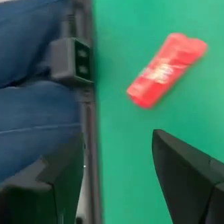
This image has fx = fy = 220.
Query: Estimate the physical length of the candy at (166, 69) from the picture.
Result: About 84 mm
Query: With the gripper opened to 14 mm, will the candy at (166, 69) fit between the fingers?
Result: No
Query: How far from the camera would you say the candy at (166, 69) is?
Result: About 212 mm
